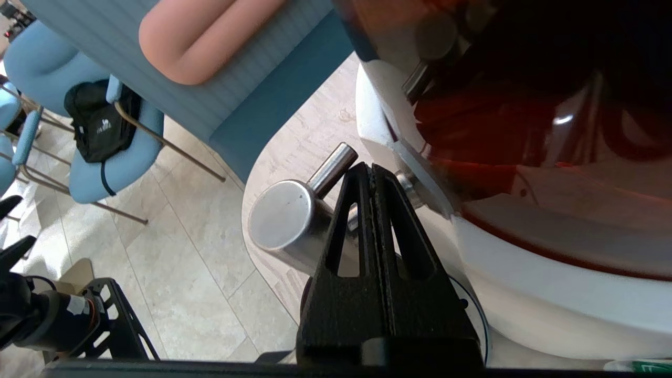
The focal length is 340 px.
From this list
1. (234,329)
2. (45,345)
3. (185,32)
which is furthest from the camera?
(234,329)

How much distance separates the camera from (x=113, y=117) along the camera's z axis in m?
1.385

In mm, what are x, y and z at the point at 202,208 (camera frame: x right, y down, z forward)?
(-681, 98, 1677)

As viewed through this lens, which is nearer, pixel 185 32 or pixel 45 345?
pixel 45 345

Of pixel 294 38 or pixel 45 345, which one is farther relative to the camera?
pixel 294 38

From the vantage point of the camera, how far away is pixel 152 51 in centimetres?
87.5

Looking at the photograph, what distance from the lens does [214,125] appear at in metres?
1.092

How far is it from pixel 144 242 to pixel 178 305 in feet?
1.668

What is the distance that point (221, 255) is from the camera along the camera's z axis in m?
1.489

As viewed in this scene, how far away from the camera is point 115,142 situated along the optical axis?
1344 millimetres

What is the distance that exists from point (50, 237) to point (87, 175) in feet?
4.574

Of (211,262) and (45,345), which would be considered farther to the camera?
(211,262)

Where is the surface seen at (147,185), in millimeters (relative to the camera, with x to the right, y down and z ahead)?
(-1155, -18, 2013)

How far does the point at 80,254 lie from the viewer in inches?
80.55

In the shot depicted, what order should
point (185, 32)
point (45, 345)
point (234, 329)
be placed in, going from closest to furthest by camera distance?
point (45, 345) < point (185, 32) < point (234, 329)

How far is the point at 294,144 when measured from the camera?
0.481 metres

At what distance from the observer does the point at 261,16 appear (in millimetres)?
968

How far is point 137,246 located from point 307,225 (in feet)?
6.639

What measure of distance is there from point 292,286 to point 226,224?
124.1 centimetres

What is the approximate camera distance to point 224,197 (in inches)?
64.37

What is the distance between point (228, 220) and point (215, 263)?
202mm

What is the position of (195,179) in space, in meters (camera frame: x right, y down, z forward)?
(-0.770, -0.047, 1.805)

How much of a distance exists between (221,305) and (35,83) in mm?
1208
